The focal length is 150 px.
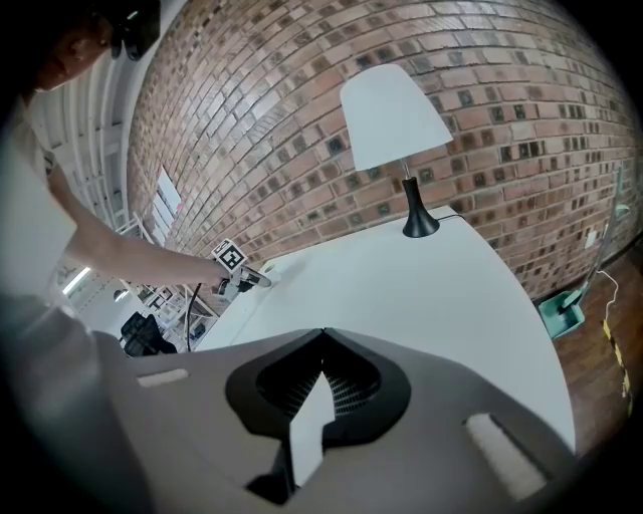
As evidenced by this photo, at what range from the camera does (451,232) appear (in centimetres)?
28.5

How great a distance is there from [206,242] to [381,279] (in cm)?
110.1

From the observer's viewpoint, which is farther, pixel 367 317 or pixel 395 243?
pixel 395 243

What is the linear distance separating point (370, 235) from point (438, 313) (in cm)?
32.3

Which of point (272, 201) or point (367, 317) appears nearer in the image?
point (367, 317)

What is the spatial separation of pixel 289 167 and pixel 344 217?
25.7 cm

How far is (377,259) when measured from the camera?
13.84 inches

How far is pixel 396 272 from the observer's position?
28.6 cm

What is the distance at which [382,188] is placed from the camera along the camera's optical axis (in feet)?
1.397

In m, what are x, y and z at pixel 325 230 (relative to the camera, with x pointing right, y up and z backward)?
(0.008, 0.096, -0.576)

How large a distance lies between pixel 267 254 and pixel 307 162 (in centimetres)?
49.1

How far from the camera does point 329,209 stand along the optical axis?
0.520 meters

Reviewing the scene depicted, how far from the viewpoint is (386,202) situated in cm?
44.6

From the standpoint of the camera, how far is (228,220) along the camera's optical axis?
2.306 ft

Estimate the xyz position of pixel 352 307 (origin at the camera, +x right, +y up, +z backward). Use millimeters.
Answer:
(54, -98, -271)

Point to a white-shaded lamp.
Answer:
[393, 116]

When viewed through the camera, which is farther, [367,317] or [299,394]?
[367,317]

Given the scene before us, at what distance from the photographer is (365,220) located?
1.651 feet
